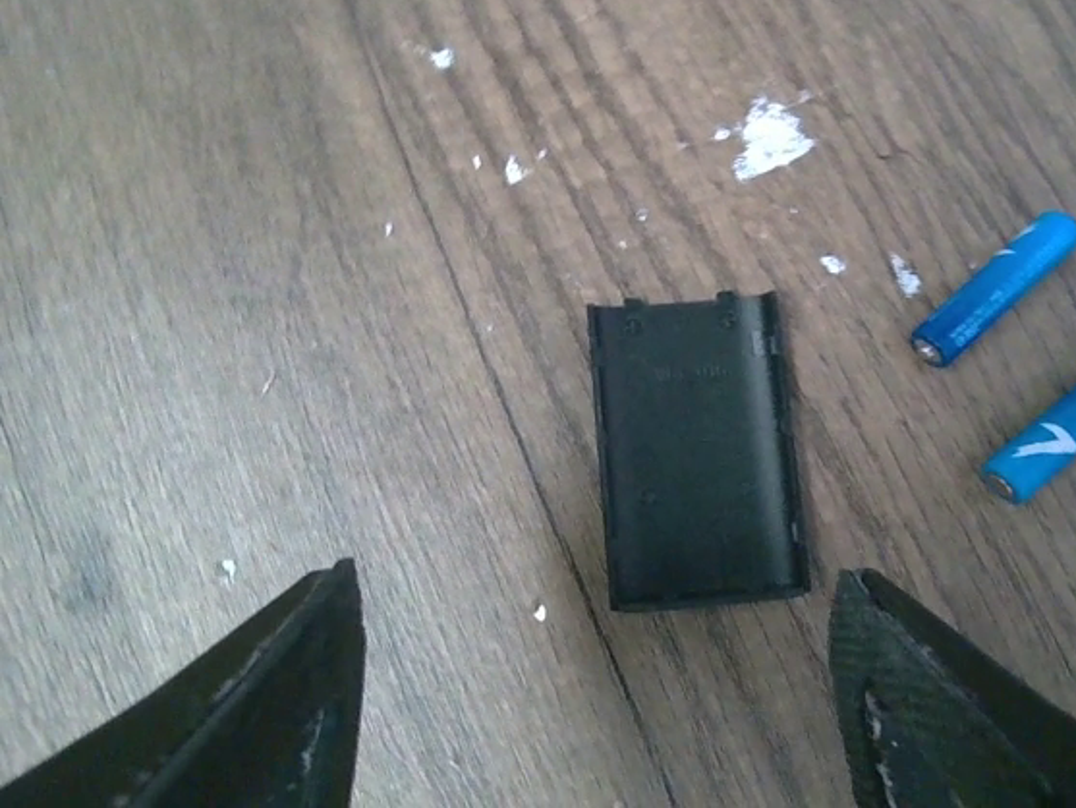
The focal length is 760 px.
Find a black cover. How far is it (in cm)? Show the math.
Position in the image: (688, 374)
Opposite edges: (686, 303), (710, 602)
Size in pixels = sqrt((710 - 686)^2 + (602 - 303)^2) = 300 px
Real size ≈ 6.3 cm
Distance from the camera = focal length * real size / size in pixels = 760 * 6.3 / 300 = 16.0 cm
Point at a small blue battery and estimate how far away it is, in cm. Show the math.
Position in the image: (1046, 242)
Opposite edges: (922, 354), (1071, 219)
Size in pixels = sqrt((1071 - 922)^2 + (354 - 219)^2) = 201 px
Real size ≈ 4.4 cm
Distance from the camera = focal length * real size / size in pixels = 760 * 4.4 / 201 = 16.6 cm
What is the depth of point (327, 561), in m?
0.153
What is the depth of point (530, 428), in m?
0.159
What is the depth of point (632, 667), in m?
0.151
